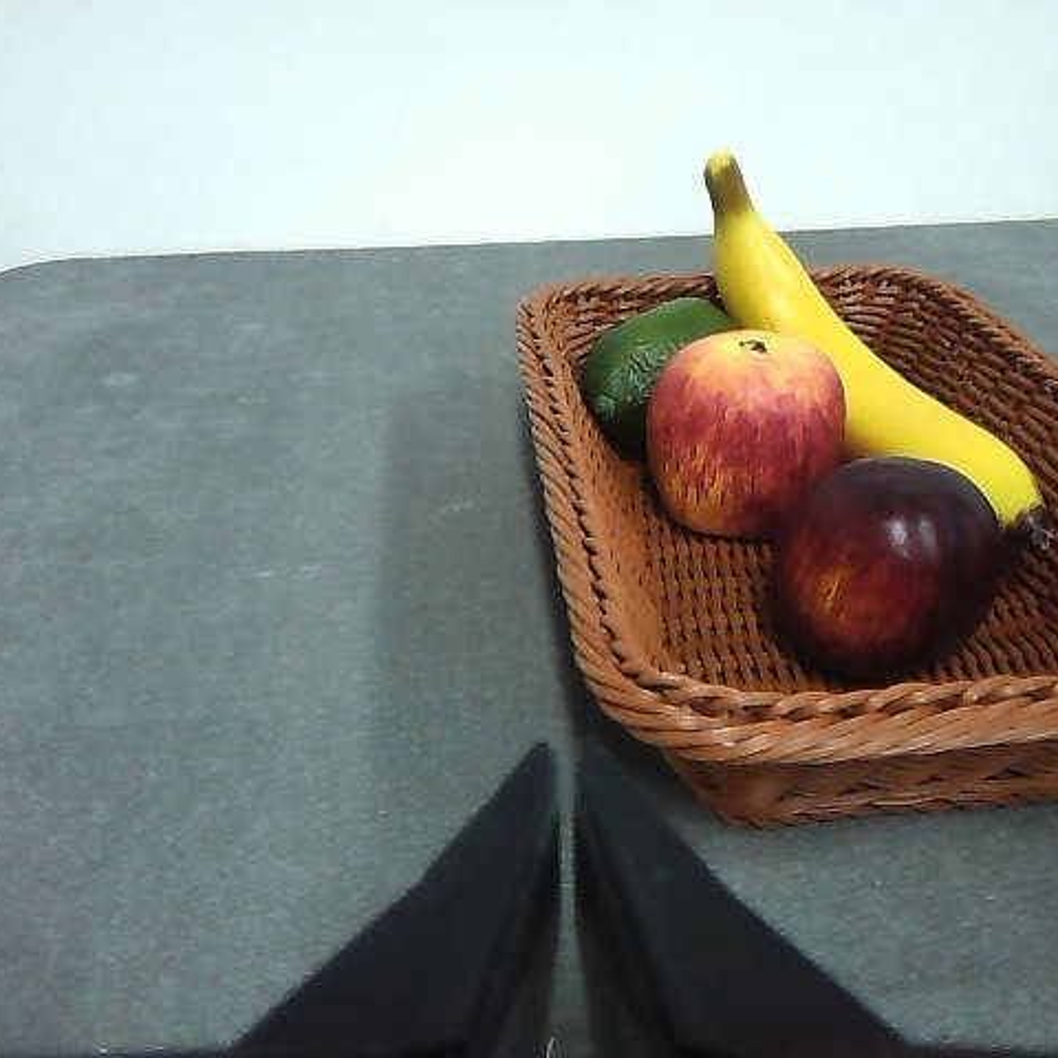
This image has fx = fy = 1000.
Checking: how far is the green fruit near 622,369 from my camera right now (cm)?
About 39.2 cm from the camera.
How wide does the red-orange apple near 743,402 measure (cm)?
6.7 cm
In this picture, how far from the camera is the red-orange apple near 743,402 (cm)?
32.8 cm from the camera.
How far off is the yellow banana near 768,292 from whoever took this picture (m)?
Close to 0.409 m.
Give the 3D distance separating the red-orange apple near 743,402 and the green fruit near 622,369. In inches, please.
My estimate is 3.0 in.
